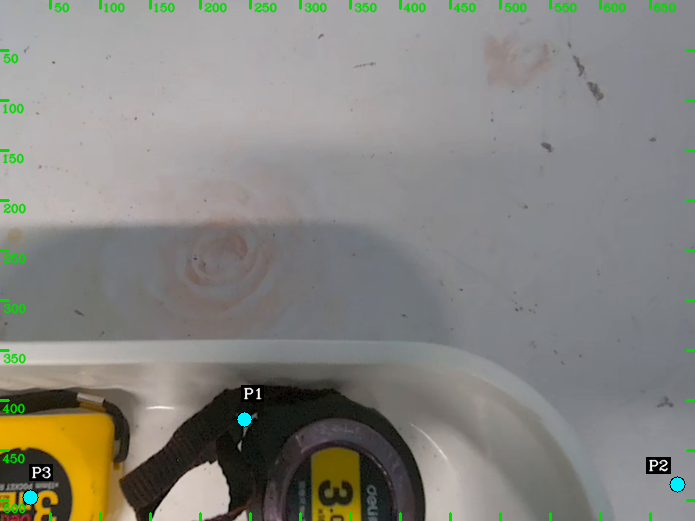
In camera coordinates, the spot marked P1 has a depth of 160 mm.
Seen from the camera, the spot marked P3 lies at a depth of 140 mm.
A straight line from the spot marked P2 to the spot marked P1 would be 170 mm long.
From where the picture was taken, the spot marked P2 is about 213 mm away.
